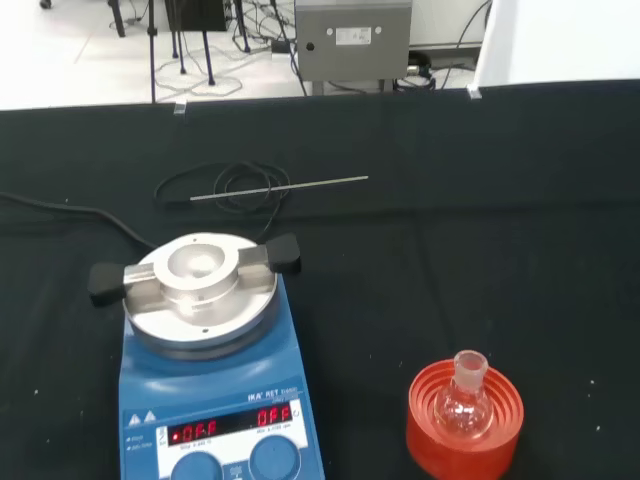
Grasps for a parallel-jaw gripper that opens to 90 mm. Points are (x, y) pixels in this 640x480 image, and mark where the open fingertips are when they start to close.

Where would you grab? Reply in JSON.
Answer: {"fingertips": [[437, 395], [496, 373]]}

